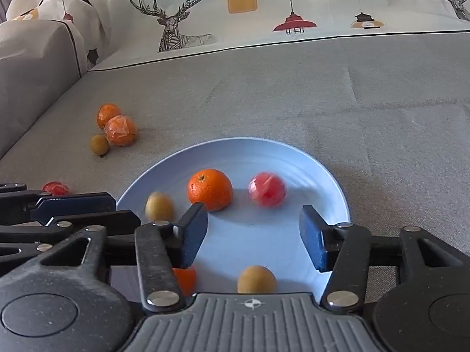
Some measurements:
Prompt: Edge to edge, how wide is the blurred red fruit near x=267, y=188? In millimeters, please. Return JSON.
Response: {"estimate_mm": 30}

Prompt: Based on this photo, what's the distance between the blurred red fruit near x=267, y=188 and the blue plate near x=328, y=192? In millimeters, please. Return JSON.
Response: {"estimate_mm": 48}

Prompt: How far is the orange near x=210, y=188 from me, looking through this camera? In millimeters, please. Return JSON.
Response: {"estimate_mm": 244}

